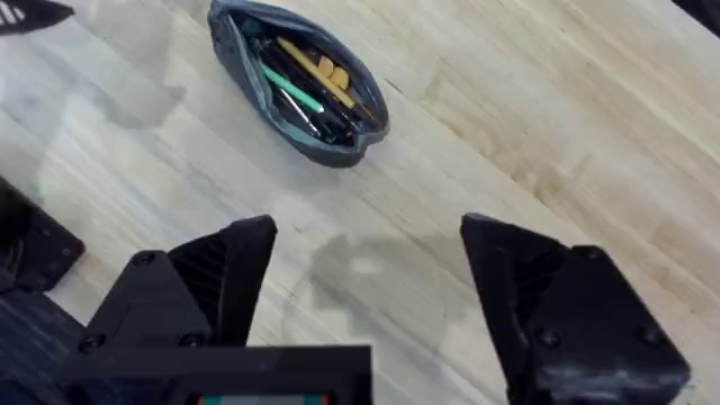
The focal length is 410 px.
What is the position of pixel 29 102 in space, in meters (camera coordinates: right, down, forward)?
(-0.399, -0.112, 0.489)

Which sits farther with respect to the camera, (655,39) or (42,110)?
(655,39)

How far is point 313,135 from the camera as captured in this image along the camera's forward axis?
471 mm

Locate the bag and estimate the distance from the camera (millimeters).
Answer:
[253, 83], 428 millimeters

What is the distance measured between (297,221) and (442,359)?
0.778 ft

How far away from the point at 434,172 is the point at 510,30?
0.672 feet

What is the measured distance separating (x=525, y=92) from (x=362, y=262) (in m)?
0.29

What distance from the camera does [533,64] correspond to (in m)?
0.52

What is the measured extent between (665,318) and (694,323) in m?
0.04

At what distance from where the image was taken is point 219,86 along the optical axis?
1.638ft

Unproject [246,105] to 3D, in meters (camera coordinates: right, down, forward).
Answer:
(-0.143, -0.111, 0.499)

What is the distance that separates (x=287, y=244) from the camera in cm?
48.9

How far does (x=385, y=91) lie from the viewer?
506mm

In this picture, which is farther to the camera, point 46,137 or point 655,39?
point 655,39

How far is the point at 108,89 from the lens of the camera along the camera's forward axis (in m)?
0.49

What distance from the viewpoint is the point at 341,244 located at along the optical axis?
491mm

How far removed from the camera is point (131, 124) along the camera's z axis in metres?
0.49
